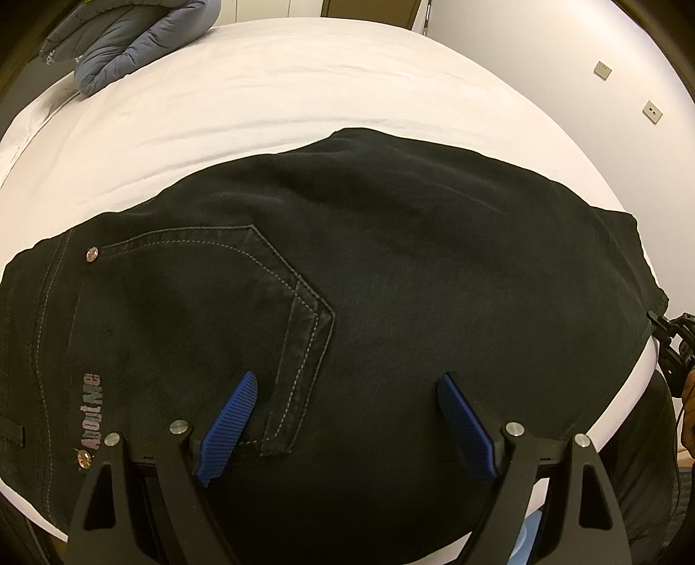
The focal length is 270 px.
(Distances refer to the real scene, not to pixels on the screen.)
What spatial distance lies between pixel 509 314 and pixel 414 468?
0.338ft

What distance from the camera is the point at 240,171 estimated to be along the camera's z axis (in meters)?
0.15

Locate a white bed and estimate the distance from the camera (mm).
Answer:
(260, 109), 206 mm

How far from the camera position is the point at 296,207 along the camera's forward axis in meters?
0.15

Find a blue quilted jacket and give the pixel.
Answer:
(129,39)

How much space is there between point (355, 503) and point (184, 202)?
190mm

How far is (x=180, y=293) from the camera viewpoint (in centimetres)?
11.9

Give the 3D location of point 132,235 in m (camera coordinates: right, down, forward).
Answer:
(-0.135, -0.039, 0.122)

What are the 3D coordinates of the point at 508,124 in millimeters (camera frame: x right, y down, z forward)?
(240, -265, 294)

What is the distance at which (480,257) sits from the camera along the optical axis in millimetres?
153

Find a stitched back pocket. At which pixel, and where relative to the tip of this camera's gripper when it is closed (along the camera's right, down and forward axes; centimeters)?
(217, 304), offset (-6.5, -3.2, -0.9)

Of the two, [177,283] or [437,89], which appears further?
[437,89]

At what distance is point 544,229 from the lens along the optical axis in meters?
0.17

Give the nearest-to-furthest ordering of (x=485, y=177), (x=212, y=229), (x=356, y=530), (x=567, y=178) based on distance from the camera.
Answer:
(x=356, y=530)
(x=212, y=229)
(x=485, y=177)
(x=567, y=178)

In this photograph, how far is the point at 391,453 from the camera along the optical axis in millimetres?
109

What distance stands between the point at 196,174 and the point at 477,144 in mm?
274

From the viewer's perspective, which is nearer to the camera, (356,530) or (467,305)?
(356,530)

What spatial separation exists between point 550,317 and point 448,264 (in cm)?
8.5

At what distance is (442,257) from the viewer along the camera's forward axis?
0.489ft

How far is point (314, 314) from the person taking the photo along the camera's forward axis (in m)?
0.13
